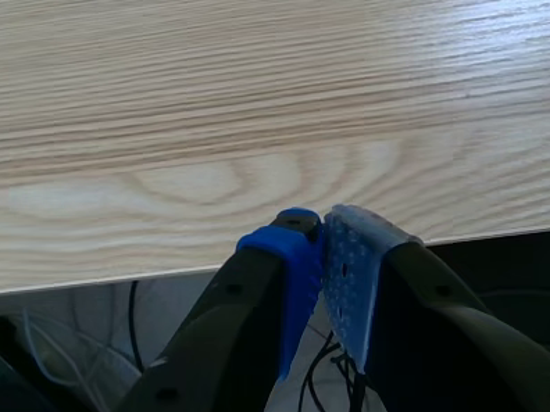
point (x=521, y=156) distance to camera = 17.2 centimetres
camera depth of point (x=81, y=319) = 95.9 centimetres
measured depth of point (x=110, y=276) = 18.0 centimetres
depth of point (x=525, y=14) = 17.8 centimetres
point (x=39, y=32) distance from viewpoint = 19.4 centimetres
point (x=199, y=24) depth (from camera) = 18.9 centimetres
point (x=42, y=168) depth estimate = 18.7 centimetres
